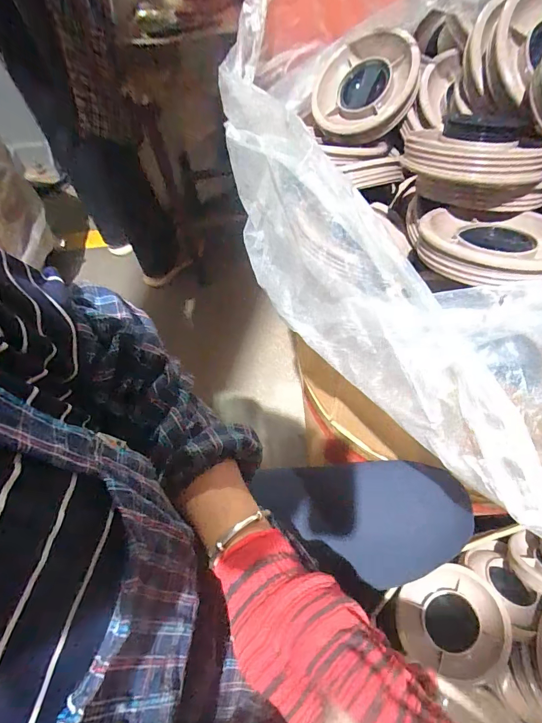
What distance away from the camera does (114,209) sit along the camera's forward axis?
55.79 inches

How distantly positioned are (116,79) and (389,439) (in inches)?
40.25

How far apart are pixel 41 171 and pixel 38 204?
780 mm

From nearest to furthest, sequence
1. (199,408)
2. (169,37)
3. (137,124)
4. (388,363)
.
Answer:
1. (388,363)
2. (199,408)
3. (169,37)
4. (137,124)

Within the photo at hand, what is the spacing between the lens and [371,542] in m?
0.349

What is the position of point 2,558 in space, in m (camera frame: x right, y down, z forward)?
(-0.108, 0.082, 0.156)

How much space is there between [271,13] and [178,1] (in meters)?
0.866

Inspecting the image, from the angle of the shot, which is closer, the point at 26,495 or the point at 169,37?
the point at 26,495

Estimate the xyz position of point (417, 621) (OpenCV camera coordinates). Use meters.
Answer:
(0.181, 0.324, 0.405)

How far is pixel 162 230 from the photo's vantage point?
1425 millimetres

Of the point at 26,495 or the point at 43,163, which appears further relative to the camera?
the point at 43,163

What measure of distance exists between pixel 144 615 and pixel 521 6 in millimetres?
536

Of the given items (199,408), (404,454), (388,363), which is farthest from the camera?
(404,454)

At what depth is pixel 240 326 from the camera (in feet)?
4.473

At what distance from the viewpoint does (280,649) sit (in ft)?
0.690

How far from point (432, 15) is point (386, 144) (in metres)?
0.170

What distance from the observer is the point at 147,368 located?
0.315m

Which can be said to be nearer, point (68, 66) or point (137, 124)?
point (68, 66)

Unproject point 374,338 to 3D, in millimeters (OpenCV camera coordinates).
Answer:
(81, -13, 283)

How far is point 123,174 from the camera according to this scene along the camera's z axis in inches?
51.21

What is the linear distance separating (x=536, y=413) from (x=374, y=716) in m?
0.203

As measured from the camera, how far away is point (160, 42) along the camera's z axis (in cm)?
84.5

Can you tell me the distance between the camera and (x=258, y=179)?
39.9 cm
